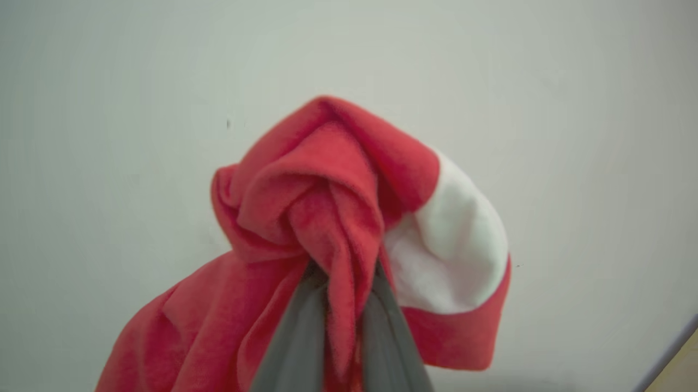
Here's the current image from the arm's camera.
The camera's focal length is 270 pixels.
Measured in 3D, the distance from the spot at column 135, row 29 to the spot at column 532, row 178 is 0.548 m.
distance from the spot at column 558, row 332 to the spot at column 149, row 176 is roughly 0.721 m
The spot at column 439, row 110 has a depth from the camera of 0.357 m.
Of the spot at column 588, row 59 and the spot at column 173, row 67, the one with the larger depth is the spot at column 588, row 59.
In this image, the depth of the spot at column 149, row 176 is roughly 0.319 m.
